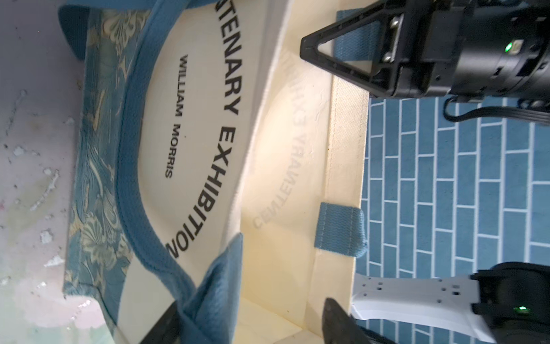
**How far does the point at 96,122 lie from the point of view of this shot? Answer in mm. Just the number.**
196

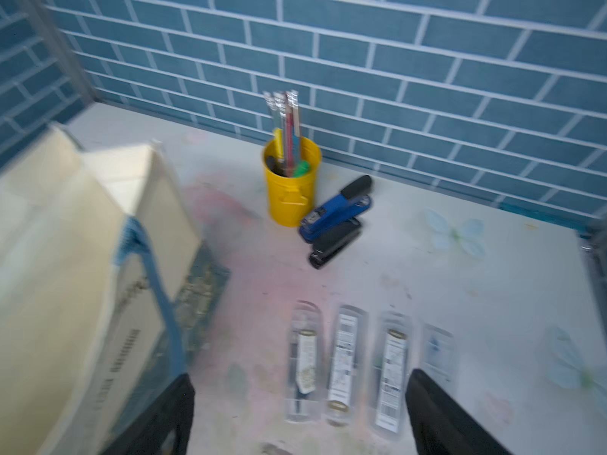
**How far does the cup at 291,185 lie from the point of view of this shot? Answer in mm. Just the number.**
397

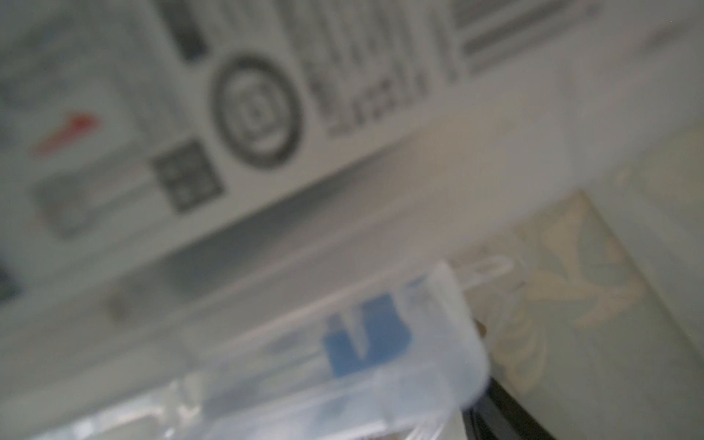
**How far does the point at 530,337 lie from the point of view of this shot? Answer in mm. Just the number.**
106

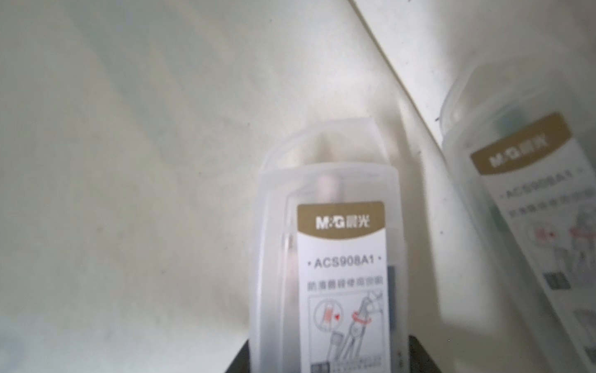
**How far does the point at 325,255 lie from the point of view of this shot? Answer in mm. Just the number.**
65

